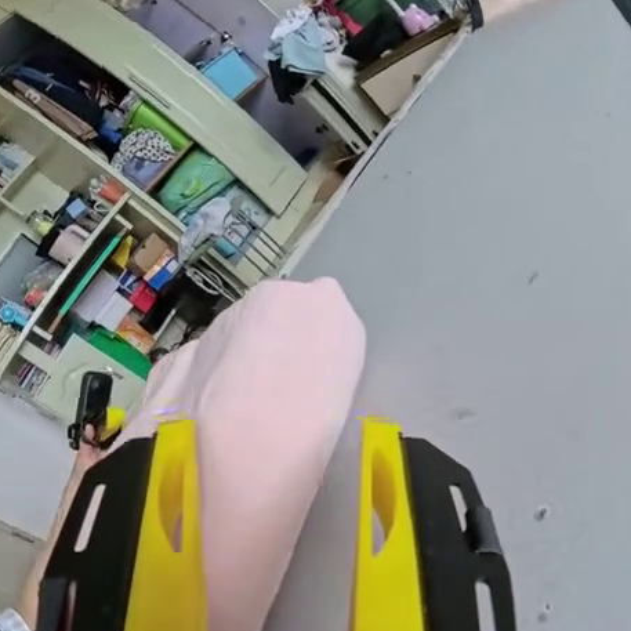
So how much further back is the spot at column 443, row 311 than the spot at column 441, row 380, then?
0.04 m

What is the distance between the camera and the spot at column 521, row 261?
0.23 m

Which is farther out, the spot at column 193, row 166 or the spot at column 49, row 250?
the spot at column 193, row 166

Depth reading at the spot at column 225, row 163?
2.23 m

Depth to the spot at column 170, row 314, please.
2.42 m

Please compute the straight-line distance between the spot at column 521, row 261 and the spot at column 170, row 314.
2.43 m

